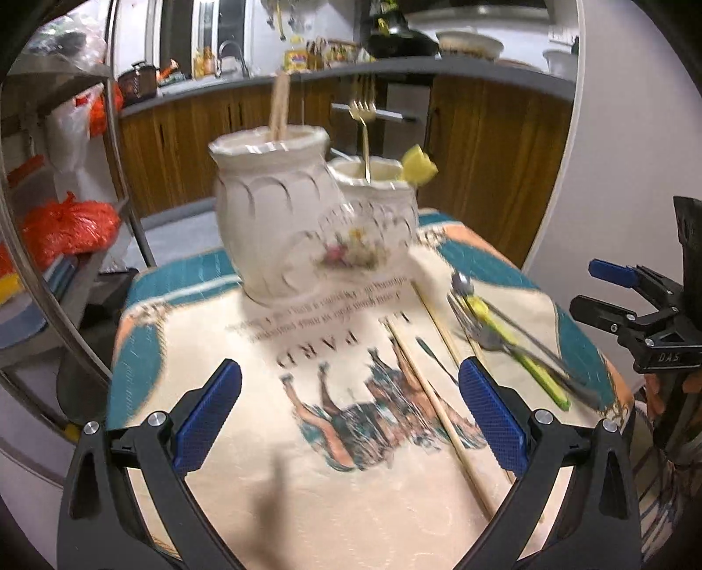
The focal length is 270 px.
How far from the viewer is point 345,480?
0.122 metres

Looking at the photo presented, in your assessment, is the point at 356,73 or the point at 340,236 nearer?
the point at 340,236

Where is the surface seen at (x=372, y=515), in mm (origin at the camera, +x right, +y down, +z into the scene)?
(13, 122, 106)

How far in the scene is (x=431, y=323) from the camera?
0.216 meters

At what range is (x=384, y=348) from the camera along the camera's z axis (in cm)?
19.6

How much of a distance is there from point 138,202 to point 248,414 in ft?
5.463

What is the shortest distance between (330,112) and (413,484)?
132.2cm

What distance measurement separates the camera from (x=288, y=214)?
163 mm

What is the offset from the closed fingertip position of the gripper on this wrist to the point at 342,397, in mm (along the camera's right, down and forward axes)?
(-3, 36, 34)

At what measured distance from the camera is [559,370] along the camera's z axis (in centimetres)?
17.3

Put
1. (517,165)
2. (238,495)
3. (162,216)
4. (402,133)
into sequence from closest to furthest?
(238,495), (517,165), (402,133), (162,216)

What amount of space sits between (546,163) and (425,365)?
463 mm

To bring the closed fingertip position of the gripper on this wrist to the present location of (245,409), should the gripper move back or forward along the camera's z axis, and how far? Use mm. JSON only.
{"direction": "forward", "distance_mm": 21}

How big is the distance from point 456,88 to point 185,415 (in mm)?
726

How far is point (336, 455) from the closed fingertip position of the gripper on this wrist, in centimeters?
6.2

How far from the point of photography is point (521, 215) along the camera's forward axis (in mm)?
459

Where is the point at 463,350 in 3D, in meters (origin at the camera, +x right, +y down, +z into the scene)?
(0.091, 0.050, 0.195)

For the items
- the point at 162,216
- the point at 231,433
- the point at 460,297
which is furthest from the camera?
the point at 162,216

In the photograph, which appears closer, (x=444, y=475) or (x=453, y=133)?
(x=444, y=475)

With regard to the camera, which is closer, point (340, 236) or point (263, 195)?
point (263, 195)

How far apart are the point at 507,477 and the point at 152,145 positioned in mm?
1729

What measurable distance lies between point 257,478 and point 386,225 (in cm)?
19.6

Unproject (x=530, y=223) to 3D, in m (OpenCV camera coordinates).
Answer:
(0.372, -0.131, 0.446)

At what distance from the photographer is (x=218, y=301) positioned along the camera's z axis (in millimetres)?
219

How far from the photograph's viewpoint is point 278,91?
17.4cm

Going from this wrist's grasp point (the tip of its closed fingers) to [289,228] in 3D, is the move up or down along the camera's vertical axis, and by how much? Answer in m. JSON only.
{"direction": "up", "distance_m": 0.073}

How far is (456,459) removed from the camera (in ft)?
0.423
